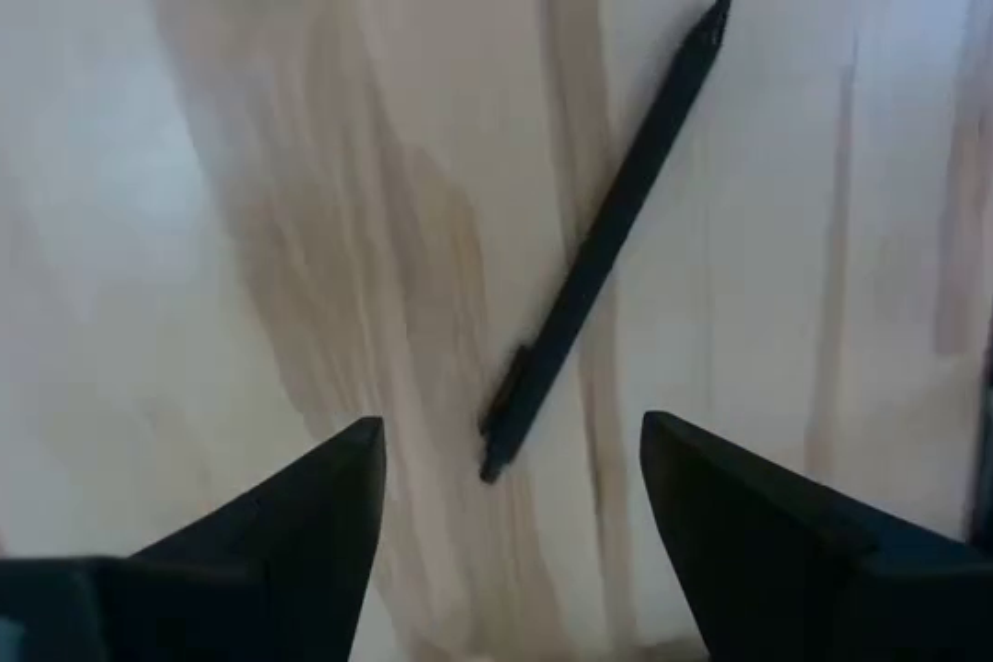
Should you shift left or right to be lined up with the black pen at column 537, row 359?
Right.
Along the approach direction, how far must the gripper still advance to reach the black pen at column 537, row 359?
6 cm.
